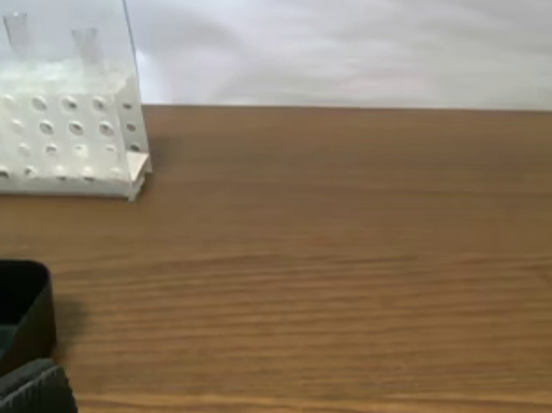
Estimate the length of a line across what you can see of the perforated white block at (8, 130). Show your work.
Actual span ~ 9.6 cm
Opposite edges: (8, 192), (10, 67)
Span in pixels = sqrt((10 - 8)**2 + (192 - 67)**2) = 125 px
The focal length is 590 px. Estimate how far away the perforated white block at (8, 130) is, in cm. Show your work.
Distance = focal length * actual span / span in pixels = 590 * 9.6 / 125 = 45.3 cm
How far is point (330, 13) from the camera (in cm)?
57.4
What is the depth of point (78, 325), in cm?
34.8
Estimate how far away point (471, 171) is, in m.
0.520
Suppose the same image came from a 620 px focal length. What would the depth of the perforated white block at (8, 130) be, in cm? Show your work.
Distance = focal length * actual span / span in pixels = 620 * 9.6 / 125 = 47.6 cm
